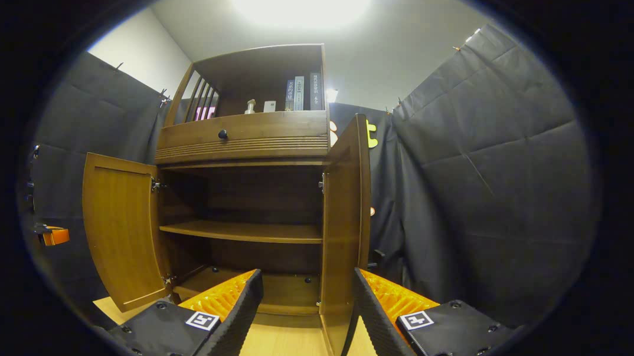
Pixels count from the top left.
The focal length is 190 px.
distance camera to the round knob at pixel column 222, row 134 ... 464 mm
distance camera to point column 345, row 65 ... 1331 mm
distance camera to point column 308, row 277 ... 725 mm
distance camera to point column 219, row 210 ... 807 mm
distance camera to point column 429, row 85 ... 823 mm
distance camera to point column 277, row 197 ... 843 mm
